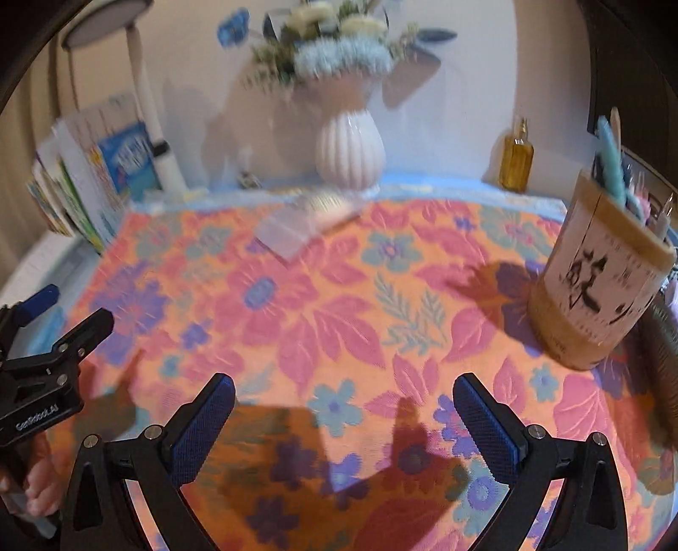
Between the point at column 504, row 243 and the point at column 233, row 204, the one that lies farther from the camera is the point at column 233, row 204.
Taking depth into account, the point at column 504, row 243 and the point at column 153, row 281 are 404 mm apart.
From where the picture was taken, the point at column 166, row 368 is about 173 mm away.
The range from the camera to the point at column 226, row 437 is 136 mm.
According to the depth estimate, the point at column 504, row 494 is 95 mm from the camera.
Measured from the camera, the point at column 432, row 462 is 119 mm away.
